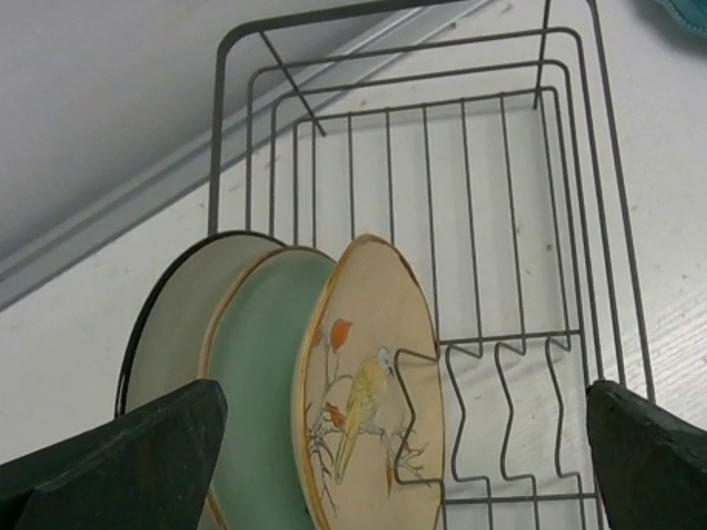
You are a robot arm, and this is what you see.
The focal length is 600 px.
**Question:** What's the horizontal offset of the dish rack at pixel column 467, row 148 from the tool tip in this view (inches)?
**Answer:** Right: 1.6 in

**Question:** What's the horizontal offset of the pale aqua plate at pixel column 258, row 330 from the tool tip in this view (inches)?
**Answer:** Left: 2.9 in

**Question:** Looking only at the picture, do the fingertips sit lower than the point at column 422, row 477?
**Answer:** No

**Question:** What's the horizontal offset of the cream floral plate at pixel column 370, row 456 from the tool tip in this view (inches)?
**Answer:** Left: 0.9 in

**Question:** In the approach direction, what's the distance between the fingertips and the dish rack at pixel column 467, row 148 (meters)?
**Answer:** Around 0.325 m

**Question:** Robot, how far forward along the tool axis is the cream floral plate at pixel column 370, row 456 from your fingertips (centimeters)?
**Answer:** Around 7.2 cm

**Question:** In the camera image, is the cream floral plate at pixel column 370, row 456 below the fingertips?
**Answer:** Yes

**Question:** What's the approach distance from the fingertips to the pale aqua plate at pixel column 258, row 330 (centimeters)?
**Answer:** Around 10.0 cm

